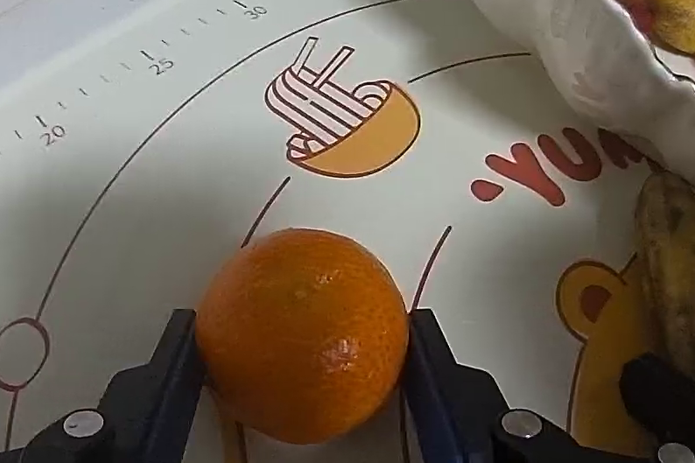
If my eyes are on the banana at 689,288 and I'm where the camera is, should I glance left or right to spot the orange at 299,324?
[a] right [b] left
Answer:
b
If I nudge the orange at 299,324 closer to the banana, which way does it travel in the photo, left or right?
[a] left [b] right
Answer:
b
